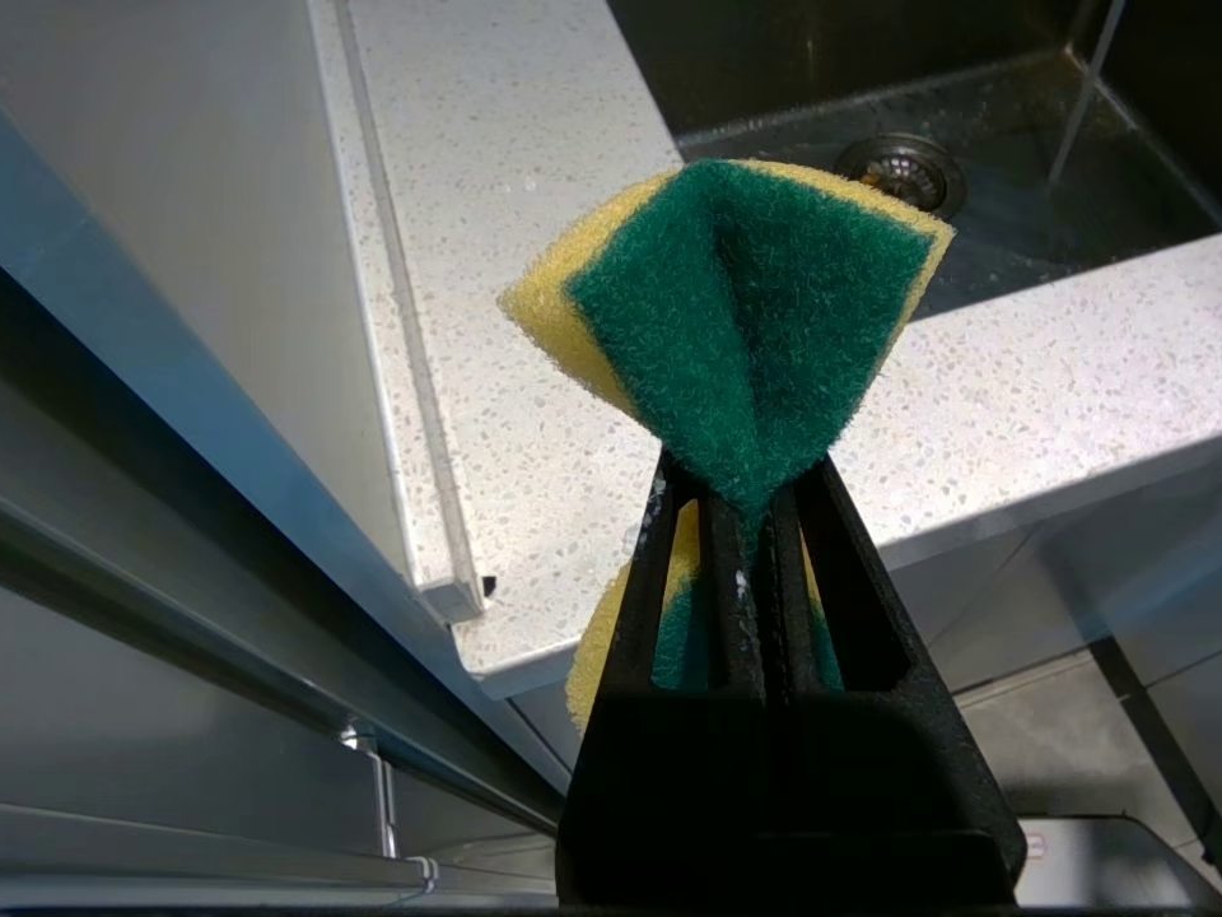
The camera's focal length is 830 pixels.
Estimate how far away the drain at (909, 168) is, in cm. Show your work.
Physical size: about 11.4 cm
Endpoints: (852, 144), (965, 192)
Apparent size = sqrt((965 - 852)^2 + (192 - 144)^2) = 123 px
Distance = focal length * physical size / apparent size = 830 * 11.4 / 123 = 76.9 cm
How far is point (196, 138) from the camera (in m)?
0.20
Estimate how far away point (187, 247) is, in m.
0.17
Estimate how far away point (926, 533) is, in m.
0.34
